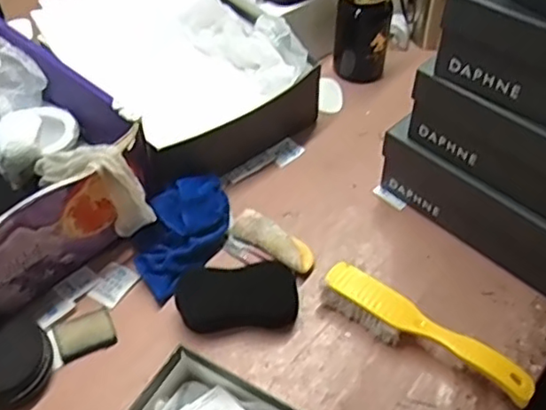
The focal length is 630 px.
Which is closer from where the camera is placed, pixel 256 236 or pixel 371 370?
pixel 371 370

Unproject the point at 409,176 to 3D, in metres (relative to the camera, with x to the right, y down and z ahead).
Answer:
(0.161, -0.034, 0.743)

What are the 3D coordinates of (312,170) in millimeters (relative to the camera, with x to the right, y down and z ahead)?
(52, -45, 828)

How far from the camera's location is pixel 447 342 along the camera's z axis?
619mm

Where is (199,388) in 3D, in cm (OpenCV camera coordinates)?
(-6.7, 16.7, 57.8)

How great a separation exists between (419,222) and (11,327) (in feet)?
1.531

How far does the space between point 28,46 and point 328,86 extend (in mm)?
403

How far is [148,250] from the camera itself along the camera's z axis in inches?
28.03

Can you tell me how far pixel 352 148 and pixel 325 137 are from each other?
41 mm

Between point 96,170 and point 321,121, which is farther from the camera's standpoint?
point 321,121

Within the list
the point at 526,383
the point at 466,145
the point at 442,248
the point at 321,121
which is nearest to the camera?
the point at 526,383

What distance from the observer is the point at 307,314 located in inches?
26.95

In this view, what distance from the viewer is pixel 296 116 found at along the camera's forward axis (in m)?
0.869

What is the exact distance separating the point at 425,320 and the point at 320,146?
0.998 feet

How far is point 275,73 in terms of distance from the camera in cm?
82.9

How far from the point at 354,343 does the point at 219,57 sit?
1.441 feet

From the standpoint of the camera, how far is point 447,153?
0.684 meters

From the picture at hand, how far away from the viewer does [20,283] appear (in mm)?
655

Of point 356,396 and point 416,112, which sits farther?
point 416,112

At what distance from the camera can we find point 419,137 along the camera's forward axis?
701 millimetres

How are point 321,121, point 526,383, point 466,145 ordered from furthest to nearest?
1. point 321,121
2. point 466,145
3. point 526,383

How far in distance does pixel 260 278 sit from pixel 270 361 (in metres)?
0.087

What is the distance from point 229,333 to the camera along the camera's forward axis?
66.2 cm
